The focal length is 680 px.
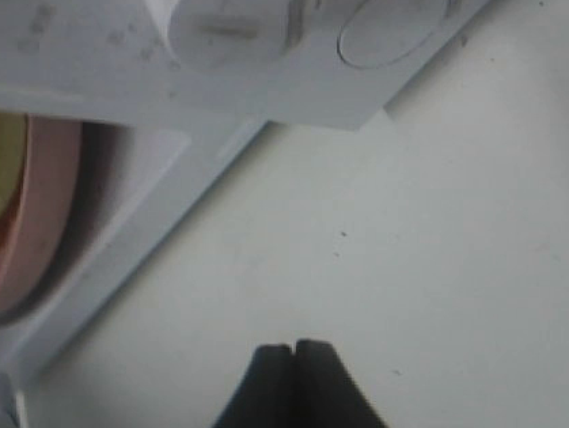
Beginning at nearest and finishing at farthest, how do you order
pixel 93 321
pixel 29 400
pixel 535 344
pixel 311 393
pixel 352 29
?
1. pixel 311 393
2. pixel 352 29
3. pixel 535 344
4. pixel 93 321
5. pixel 29 400

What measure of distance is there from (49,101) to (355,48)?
0.087 m

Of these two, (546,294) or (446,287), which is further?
(446,287)

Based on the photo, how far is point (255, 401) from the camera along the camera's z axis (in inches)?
3.69

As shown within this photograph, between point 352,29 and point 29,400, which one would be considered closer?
point 352,29

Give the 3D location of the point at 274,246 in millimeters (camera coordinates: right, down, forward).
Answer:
(-4, 14, 297)

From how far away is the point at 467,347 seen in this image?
22.8 cm

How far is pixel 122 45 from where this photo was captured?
161mm

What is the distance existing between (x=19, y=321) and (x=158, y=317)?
0.079 meters

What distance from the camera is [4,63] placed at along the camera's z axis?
153 millimetres

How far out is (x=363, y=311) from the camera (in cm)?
26.0

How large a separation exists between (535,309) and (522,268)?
0.043 feet

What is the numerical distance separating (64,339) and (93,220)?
112 millimetres

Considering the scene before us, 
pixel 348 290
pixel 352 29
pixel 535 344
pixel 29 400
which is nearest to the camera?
pixel 352 29

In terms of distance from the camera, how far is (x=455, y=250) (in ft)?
0.763

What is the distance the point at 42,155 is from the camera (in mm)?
281

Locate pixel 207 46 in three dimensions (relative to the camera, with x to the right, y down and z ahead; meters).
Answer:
(-0.017, -0.037, 0.149)

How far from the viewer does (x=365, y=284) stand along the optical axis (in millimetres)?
260

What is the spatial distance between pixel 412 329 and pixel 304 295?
5.4 centimetres

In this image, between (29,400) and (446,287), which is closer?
(446,287)

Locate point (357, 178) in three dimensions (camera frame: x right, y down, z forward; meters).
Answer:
(0.029, -0.014, 0.264)

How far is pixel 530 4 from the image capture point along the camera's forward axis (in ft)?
0.707

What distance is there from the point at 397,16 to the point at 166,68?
68 mm
